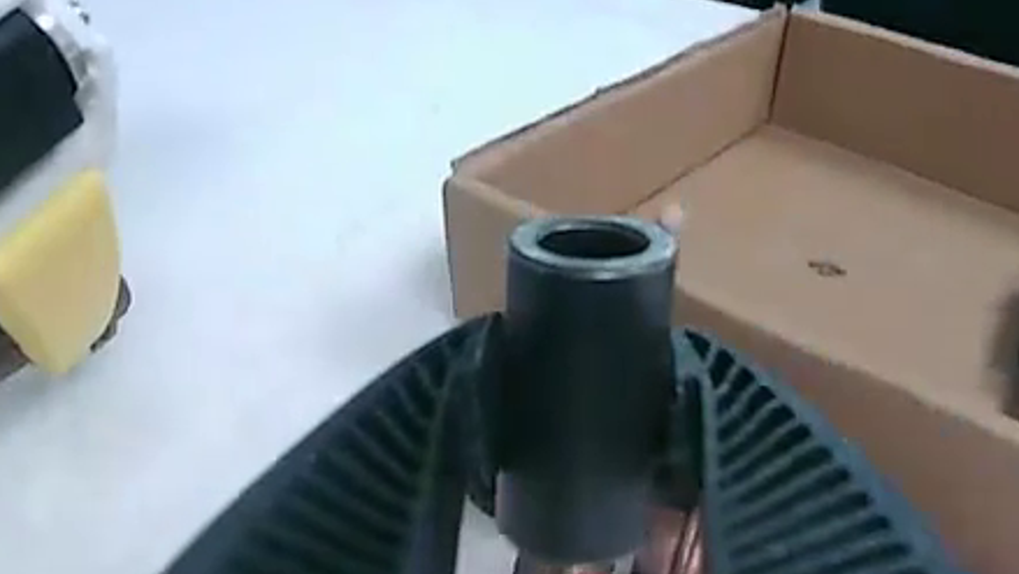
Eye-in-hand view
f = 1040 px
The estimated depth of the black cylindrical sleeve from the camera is 11 cm.
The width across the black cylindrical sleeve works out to 2 cm.
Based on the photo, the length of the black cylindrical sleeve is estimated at 4 cm.
